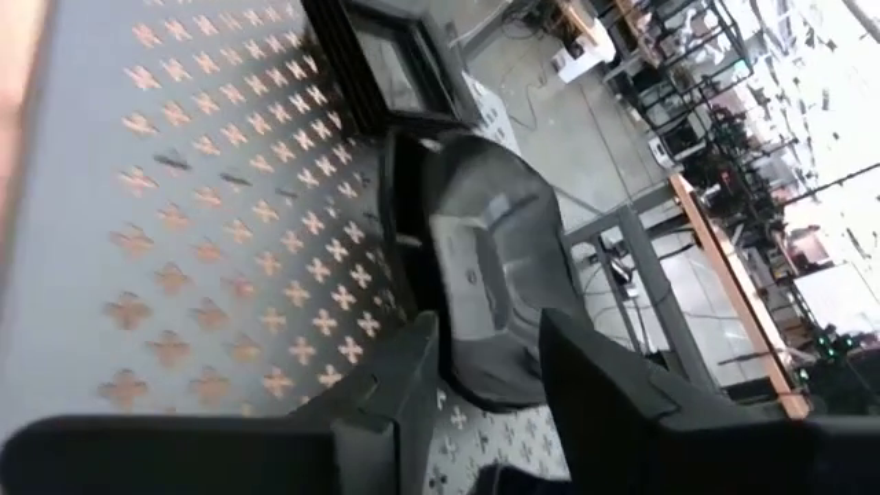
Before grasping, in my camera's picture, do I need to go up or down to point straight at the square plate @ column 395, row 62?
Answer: up
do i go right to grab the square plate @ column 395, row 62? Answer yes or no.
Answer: no
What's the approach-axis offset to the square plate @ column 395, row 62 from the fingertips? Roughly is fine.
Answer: 10 cm
